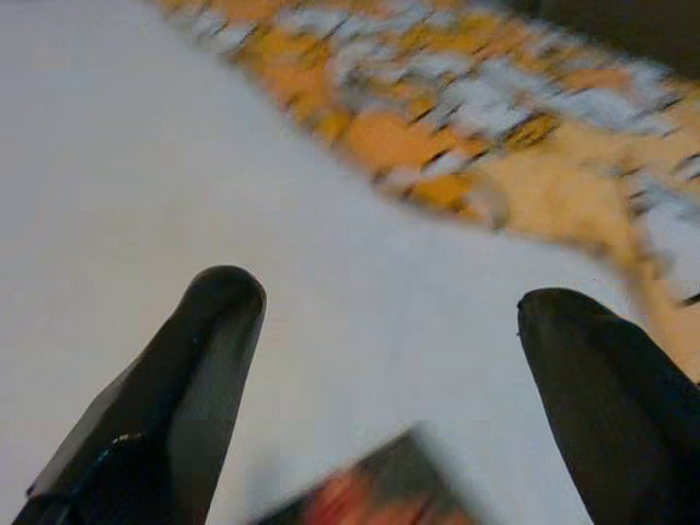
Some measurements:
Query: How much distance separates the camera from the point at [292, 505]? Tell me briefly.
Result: About 22.9 centimeters.
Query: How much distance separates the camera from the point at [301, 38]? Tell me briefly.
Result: About 66.2 centimeters.
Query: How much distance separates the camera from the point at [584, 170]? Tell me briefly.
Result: About 43.9 centimeters.
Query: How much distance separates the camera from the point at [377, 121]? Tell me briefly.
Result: About 48.8 centimeters.
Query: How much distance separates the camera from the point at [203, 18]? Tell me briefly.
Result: About 69.1 centimeters.
